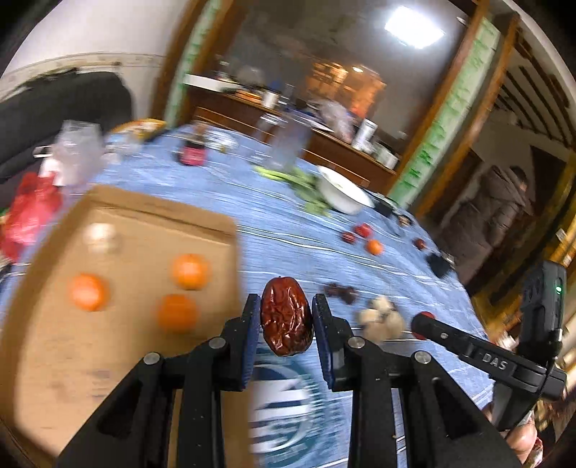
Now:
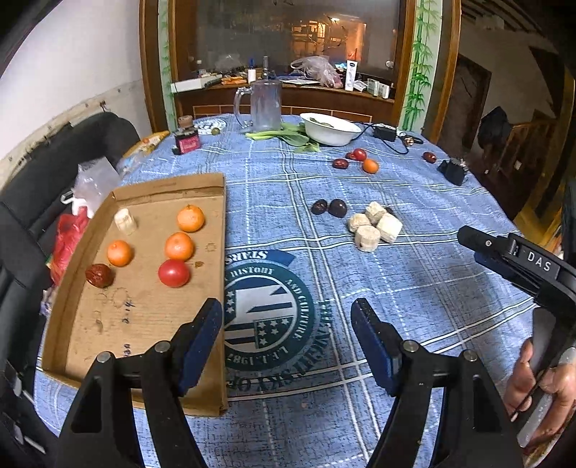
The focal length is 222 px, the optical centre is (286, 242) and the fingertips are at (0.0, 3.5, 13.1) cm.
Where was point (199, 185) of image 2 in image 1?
[206, 224]
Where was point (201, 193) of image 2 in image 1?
[206, 234]
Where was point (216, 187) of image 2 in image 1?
[226, 233]
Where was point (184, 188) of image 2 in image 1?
[186, 220]
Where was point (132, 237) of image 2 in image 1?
[109, 266]
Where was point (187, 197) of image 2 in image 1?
[187, 232]
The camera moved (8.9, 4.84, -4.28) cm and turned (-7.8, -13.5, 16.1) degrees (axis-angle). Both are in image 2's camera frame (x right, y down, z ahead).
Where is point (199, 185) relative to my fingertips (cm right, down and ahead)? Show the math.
Same point in image 1: (206, 224)
Lens distortion: too large to triangulate
Depth by eye ≈ 31.0 cm
Right of the camera ≈ -13.2 cm
Down from the camera ≈ -8.6 cm
From the fingertips = (right, down, depth) - fingertips = (-13.2, -8.6, 31.0) - (0.0, 3.5, 13.1) = (-13.2, -12.1, 17.9) cm
Between the fingers? no
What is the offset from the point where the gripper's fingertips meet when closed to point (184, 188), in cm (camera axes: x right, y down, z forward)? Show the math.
Same point in image 1: (186, 220)
Lens distortion: too large to triangulate
Depth by eye ≈ 31.2 cm
Right of the camera ≈ -16.0 cm
Down from the camera ≈ -8.4 cm
From the fingertips = (right, down, depth) - fingertips = (-16.0, -8.4, 31.2) - (0.0, 3.5, 13.1) = (-16.0, -11.9, 18.1) cm
Between the fingers? no
